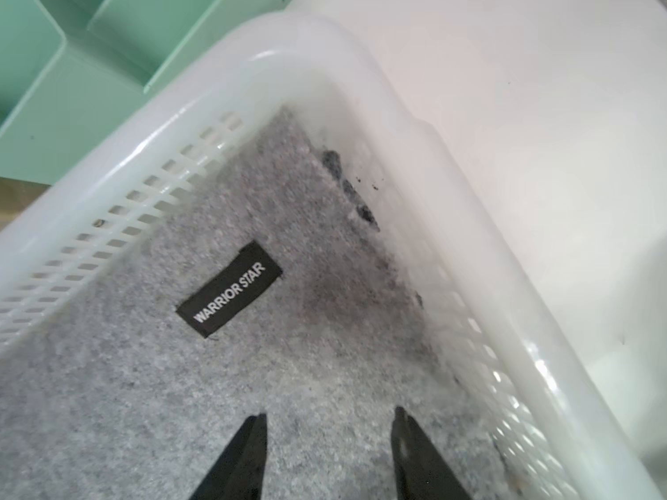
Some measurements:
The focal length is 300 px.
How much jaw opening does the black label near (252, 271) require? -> 1.8 cm
